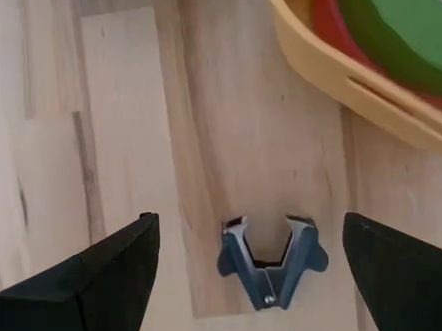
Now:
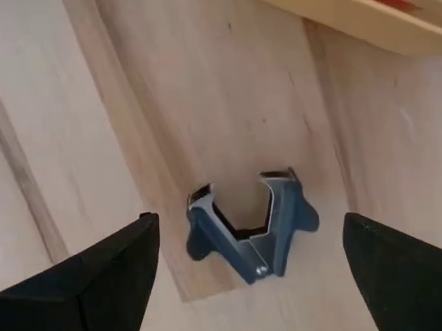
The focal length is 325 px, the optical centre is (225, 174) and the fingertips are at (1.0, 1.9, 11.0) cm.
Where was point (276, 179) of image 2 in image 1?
[298, 222]
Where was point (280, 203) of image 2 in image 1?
[297, 243]
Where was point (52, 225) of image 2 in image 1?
[102, 223]
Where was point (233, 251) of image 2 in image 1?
[249, 277]
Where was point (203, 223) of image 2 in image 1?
[232, 247]
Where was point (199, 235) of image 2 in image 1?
[227, 256]
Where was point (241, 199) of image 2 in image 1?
[264, 236]
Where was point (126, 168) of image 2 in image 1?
[175, 189]
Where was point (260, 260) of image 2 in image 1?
[270, 290]
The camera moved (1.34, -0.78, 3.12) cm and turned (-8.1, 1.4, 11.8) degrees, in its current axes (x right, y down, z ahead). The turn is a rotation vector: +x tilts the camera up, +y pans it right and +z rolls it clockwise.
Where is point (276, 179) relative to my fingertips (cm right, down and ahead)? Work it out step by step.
In image 1: (298, 222)
Lens distortion: small
With the camera's turn undone = (298, 222) rotated by (8.1, -1.4, -11.8) degrees = (293, 161)
Parallax in y = 161 − 179 = -18 px
Pixels from centre = 161 − 174 = -13 px
Depth = (focal length × move down − pixels from centre × move ahead) / parallax = (325 × (-0.78) − (-13) × 3.12) / (-18) = (-253.5 − (-40.56)) / (-18) = -212.94 / (-18) = 11.8 cm
Right of the camera = (x − centre x) × depth / focal length = (276 − 225) × 11.8 / 325 = 1.9 cm
Down from the camera = (y − centre y) × depth / focal length = (179 − 174) × 11.8 / 325 = 0.2 cm
Offset = (right, down, depth) − fingertips = (1.9, 0.2, 11.8) − (1.0, 1.9, 11.0) = (0.9, -1.7, 0.8) cm
Would closing now pinch that exact spot? maybe
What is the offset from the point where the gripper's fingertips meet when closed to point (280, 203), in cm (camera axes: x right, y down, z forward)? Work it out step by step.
In image 1: (297, 243)
Lens distortion: small
With the camera's turn undone = (297, 243) rotated by (8.1, -1.4, -11.8) degrees = (295, 181)
Parallax in y = 181 − 203 = -22 px
Pixels from centre = 181 − 174 = 7 px
Depth = (focal length × move down − pixels from centre × move ahead) / parallax = (325 × (-0.78) − 7 × 3.12) / (-22) = (-253.5 − 21.84) / (-22) = -275.34 / (-22) = 12.5 cm
Right of the camera = (x − centre x) × depth / focal length = (280 − 225) × 12.5 / 325 = 2.1 cm
Down from the camera = (y − centre y) × depth / focal length = (203 − 174) × 12.5 / 325 = 1.1 cm
Offset = (right, down, depth) − fingertips = (2.1, 1.1, 12.5) − (1.0, 1.9, 11.0) = (1.1, -0.8, 1.5) cm
Would closing now pinch that exact spot? no
